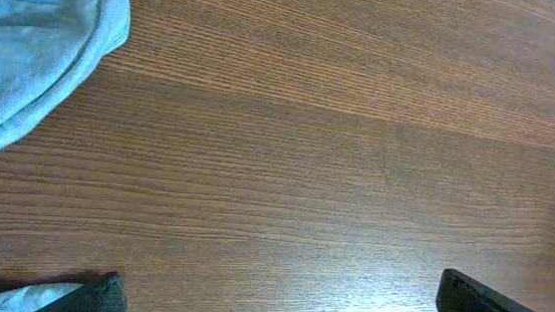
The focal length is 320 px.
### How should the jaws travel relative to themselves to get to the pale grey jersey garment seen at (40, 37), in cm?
left by 12.9 centimetres, up by 6.2 centimetres, forward by 11.4 centimetres

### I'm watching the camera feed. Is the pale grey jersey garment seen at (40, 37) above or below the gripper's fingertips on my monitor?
above

